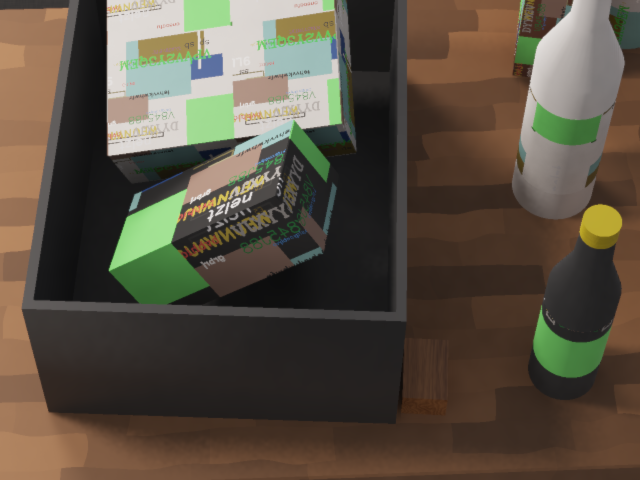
Query: Which is nearest the camera out of the spot at pixel column 282, row 213 and the spot at pixel column 437, row 298?
Result: spot at pixel column 282, row 213
Query: How far away does the bottle located at column 578, row 310 sit from the point where this was shot, in meters? Digits only.
Result: 1.31
Query: Can you tell me whether the box located at column 228, row 221 or the spot at pixel column 95, row 197 is closer to the camera?
Result: box located at column 228, row 221
Query: Tell me how far into the scene the spot at pixel column 146, row 325 sits, measured from the camera. Report lengths in meters. Digits only.
Result: 1.29
Query: depth from camera for the spot at pixel column 184, row 302
Report lengths in meters. Digits only.
Result: 1.36
Query: distance the box located at column 228, row 221 and the bottle located at column 578, row 310
Report lengths in meters. Digits only.
Result: 0.29
Query: Camera distance of the spot at pixel column 99, row 258, in meters? Digits only.
Result: 1.50
Query: Tell me how far into the scene the spot at pixel column 214, row 35 sits, measured from the camera. Report lengths in meters. Digits only.
Result: 1.41
